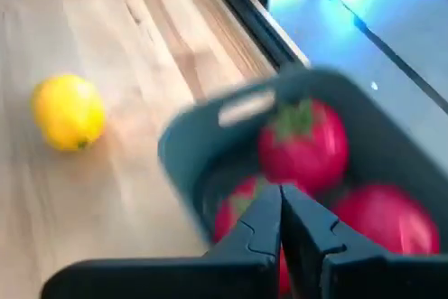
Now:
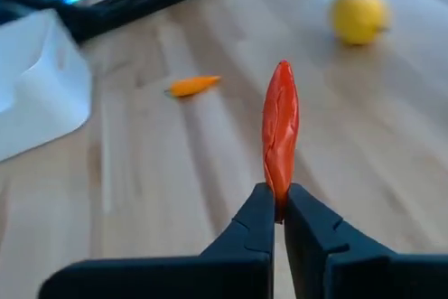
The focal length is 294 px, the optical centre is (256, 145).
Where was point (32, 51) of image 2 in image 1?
out of view
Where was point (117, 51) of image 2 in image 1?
out of view
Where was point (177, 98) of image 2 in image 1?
out of view
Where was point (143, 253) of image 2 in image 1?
out of view
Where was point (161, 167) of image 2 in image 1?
out of view
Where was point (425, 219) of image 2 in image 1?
out of view
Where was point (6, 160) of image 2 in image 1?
out of view
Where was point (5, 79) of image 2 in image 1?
out of view
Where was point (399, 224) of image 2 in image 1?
out of view
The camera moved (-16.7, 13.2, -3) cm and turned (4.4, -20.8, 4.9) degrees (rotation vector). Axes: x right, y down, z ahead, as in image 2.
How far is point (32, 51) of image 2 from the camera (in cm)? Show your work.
Same point in image 1: out of view, so can't triangulate
Depth by eye ≈ 36.2 cm
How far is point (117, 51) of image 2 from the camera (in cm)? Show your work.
Same point in image 1: out of view, so can't triangulate
Depth by eye ≈ 41.6 cm
